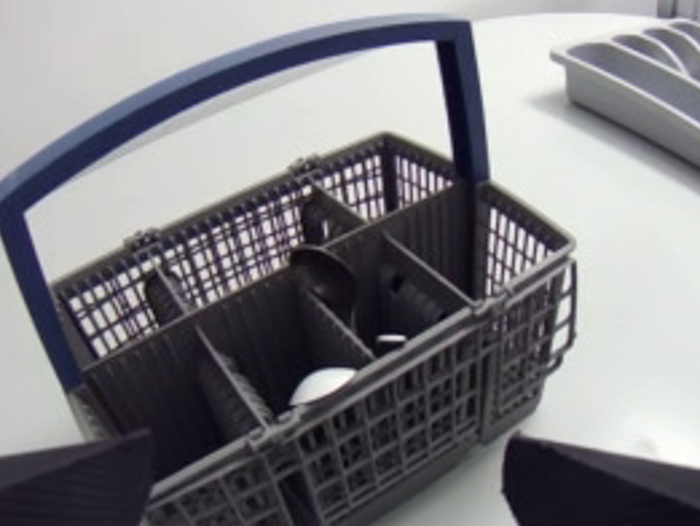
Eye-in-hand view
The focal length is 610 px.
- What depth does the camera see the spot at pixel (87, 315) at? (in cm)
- about 29.3 cm
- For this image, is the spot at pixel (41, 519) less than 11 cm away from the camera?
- yes
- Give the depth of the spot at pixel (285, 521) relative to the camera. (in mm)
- about 238 mm
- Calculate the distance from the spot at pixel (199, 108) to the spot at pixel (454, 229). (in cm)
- about 46.9 cm
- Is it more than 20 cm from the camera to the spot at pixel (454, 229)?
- yes
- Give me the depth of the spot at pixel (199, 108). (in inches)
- about 27.2 in
